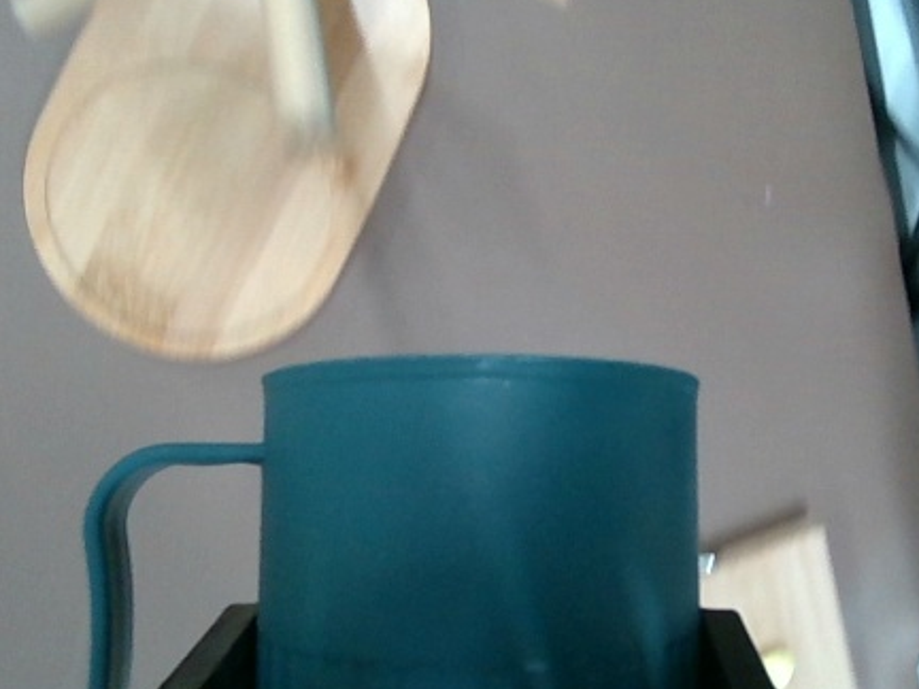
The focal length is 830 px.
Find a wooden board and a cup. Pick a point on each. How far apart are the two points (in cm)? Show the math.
Wooden board: at (194, 228), depth ~ 36.4 cm
Cup: at (477, 583), depth ~ 11.0 cm
Gap in the image plane ~ 16.7 cm
Depth gap = 36.4 - 11.0 = 25.4 cm
Distance = sqrt(gap in the image plane**2 + depth gap**2) = sqrt(16.7**2 + 25.4**2) = 30.4 cm
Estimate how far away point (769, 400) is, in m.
0.452
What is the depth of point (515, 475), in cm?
11.1
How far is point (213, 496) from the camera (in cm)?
40.0
